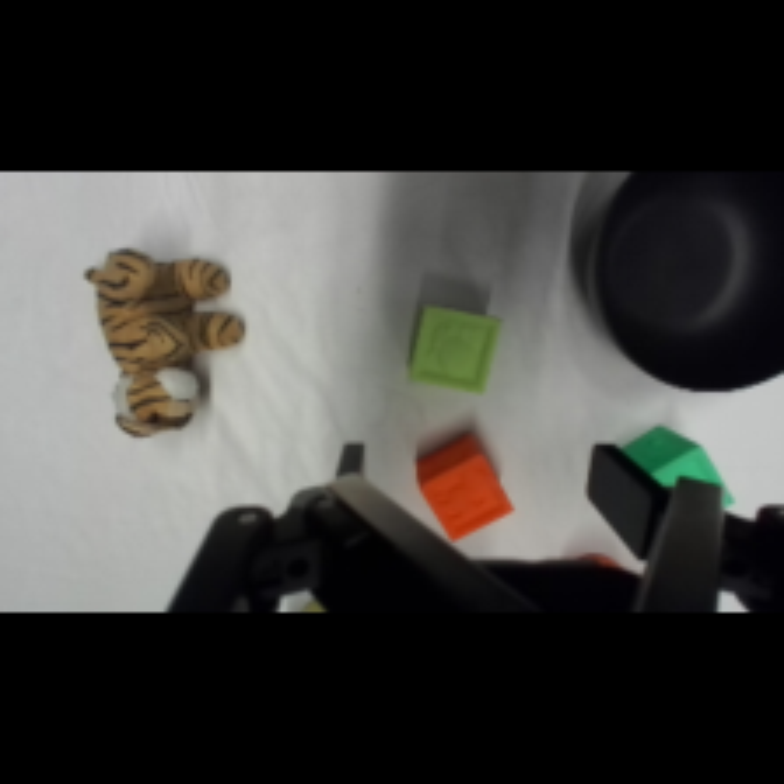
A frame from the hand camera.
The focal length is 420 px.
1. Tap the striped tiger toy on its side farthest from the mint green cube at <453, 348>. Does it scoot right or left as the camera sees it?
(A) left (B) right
B
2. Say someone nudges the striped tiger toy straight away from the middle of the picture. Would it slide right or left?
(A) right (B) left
B
